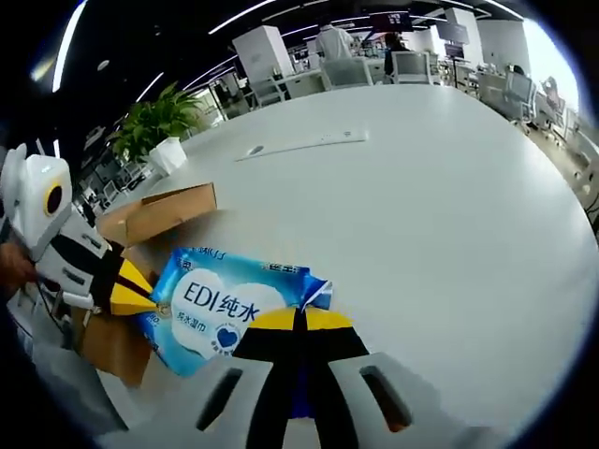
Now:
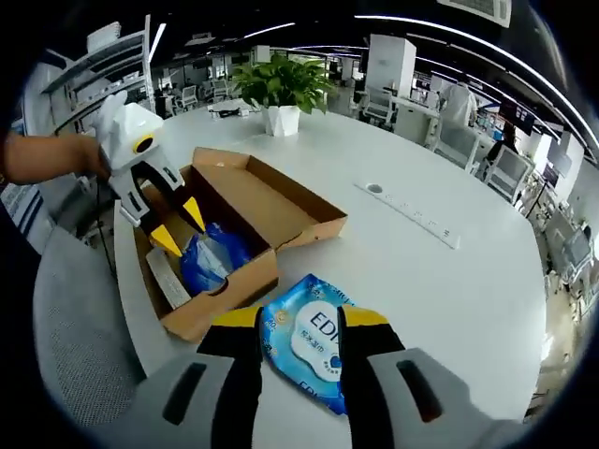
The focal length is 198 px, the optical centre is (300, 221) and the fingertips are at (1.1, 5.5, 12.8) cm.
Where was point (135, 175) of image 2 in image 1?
[58, 248]
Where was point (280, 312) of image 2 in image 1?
[162, 306]
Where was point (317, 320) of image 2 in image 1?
[191, 293]
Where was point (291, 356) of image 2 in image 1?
[182, 352]
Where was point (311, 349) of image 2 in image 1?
[192, 332]
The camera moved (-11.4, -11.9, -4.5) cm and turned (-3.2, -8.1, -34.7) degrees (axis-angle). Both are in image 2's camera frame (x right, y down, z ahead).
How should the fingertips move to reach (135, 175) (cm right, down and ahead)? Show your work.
Match in image 1: (58, 248)
Lens distortion: too large to triangulate
Estimated depth: about 17.5 cm
Right of the camera: about -20.3 cm
Down from the camera: about -5.7 cm
Offset = (right, down, depth) - fingertips = (-20.3, -5.7, 17.5) - (1.1, 5.5, 12.8) = (-21.4, -11.2, 4.7) cm
Between the fingers? no
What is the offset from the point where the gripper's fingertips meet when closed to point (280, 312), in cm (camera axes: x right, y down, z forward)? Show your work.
Match in image 1: (162, 306)
Lens distortion: too large to triangulate
Estimated depth: about 21.7 cm
Right of the camera: about -2.4 cm
Down from the camera: about 10.9 cm
Offset = (right, down, depth) - fingertips = (-2.4, 10.9, 21.7) - (1.1, 5.5, 12.8) = (-3.5, 5.4, 8.9) cm
Between the fingers? no
